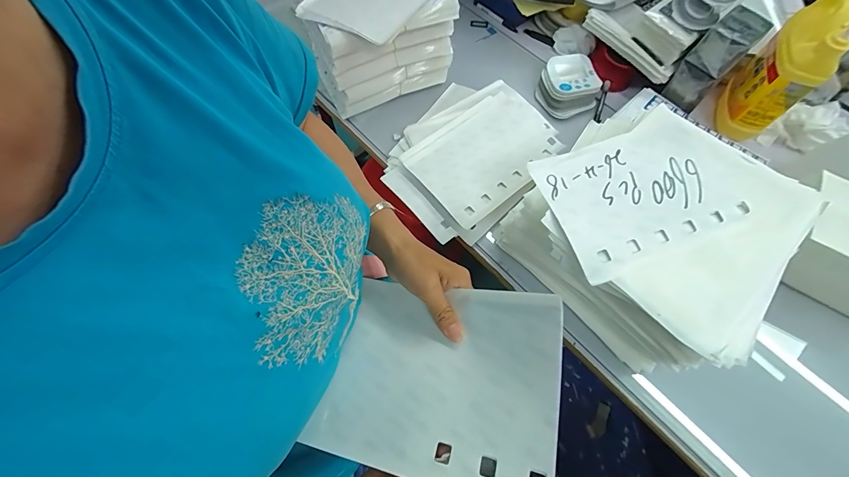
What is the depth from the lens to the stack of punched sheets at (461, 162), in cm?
66.2
